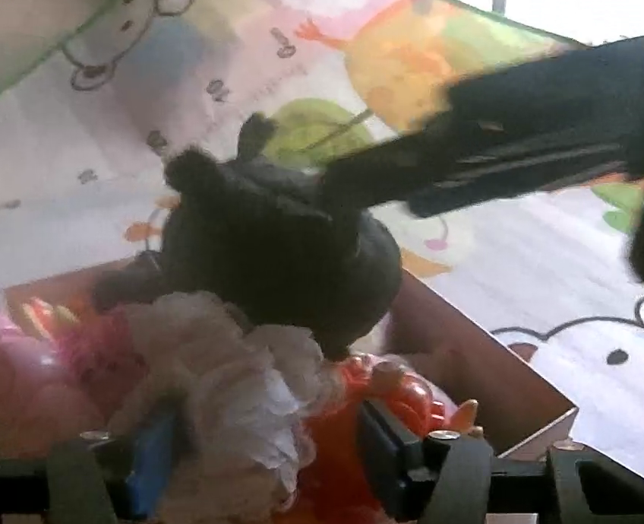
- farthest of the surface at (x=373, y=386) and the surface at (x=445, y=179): surface at (x=373, y=386)
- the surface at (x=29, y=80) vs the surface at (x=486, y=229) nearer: surface at (x=486, y=229)
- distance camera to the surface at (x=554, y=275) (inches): 16.5
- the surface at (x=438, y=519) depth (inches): 2.9
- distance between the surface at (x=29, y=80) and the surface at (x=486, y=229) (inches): 25.8
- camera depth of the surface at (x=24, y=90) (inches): 28.1
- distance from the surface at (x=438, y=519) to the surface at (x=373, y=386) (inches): 4.3
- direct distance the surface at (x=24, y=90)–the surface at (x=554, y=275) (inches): 28.4
